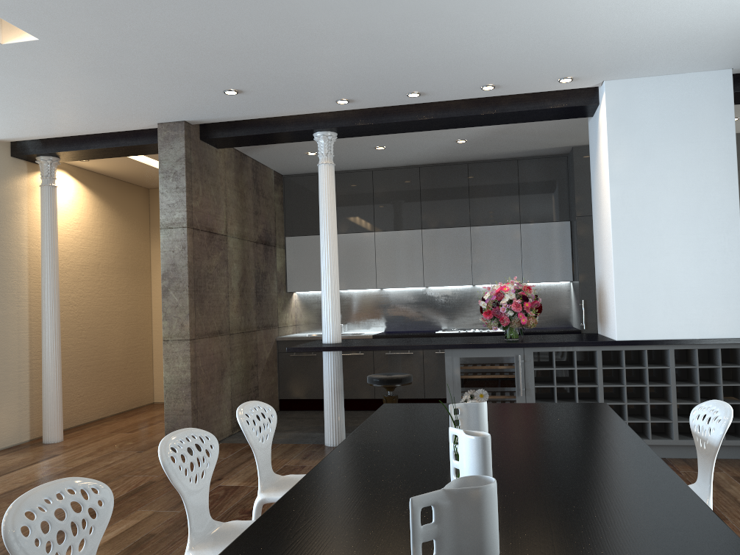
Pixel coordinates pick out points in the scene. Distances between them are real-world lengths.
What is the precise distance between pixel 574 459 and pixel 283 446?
4113 mm

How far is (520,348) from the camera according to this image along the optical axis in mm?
5296

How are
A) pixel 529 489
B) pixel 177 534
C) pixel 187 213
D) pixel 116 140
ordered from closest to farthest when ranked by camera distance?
pixel 529 489
pixel 177 534
pixel 187 213
pixel 116 140

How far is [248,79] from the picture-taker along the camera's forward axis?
4856 millimetres

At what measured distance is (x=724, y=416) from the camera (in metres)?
2.62

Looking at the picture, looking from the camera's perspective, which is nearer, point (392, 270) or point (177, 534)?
point (177, 534)

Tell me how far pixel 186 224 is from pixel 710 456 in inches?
179

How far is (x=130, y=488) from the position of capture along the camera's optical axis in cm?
478

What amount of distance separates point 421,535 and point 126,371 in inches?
306

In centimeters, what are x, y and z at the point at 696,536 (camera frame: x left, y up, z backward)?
(-77, -61, -154)

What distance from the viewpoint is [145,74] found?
4691mm

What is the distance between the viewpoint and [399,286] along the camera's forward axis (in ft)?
26.8

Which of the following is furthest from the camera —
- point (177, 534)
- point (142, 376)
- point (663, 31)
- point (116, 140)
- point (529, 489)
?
point (142, 376)

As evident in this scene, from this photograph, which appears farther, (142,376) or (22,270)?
(142,376)

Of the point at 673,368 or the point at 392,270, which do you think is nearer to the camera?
the point at 673,368

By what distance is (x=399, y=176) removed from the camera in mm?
8206

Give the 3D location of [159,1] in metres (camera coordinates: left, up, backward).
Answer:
(1.15, 1.52, -3.59)

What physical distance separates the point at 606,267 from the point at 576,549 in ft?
14.1

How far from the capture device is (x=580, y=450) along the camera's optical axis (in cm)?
242

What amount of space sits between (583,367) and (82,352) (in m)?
5.55

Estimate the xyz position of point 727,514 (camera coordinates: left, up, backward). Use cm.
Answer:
(-207, -138, -379)

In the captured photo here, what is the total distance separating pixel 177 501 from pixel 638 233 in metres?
3.94

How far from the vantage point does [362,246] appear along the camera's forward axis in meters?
8.28
